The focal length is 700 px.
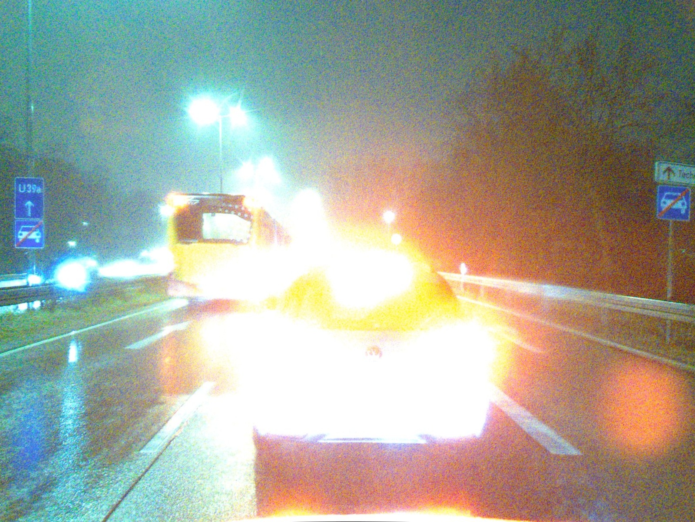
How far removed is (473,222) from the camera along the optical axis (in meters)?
53.6

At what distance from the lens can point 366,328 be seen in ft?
15.4

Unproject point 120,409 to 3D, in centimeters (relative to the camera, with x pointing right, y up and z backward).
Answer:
(-226, -140, -697)

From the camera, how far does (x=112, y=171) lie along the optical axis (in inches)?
637

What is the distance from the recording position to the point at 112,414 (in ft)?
22.1

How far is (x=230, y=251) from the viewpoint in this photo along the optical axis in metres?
18.6

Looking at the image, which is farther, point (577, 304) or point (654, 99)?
point (654, 99)

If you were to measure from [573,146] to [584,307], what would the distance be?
24.2 feet

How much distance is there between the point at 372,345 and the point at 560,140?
73.7ft

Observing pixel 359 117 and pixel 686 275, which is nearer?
pixel 359 117

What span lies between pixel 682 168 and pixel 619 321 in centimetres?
430

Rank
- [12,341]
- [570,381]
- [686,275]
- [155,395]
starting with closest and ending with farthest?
[155,395] → [570,381] → [12,341] → [686,275]

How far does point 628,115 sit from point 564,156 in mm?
3618

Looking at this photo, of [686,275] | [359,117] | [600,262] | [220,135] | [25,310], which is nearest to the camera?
[359,117]

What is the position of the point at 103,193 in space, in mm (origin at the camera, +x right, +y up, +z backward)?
(-5718, 1506, -16399)

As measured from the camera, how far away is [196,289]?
1856 centimetres

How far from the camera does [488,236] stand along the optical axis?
48444mm

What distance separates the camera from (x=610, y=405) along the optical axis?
7465mm

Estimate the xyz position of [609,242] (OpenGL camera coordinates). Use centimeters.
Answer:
(940, 63, -2514)

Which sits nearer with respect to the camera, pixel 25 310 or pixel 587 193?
pixel 25 310

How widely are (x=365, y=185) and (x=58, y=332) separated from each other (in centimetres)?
1087

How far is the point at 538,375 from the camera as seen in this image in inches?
365

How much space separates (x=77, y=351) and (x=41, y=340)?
6.28 feet
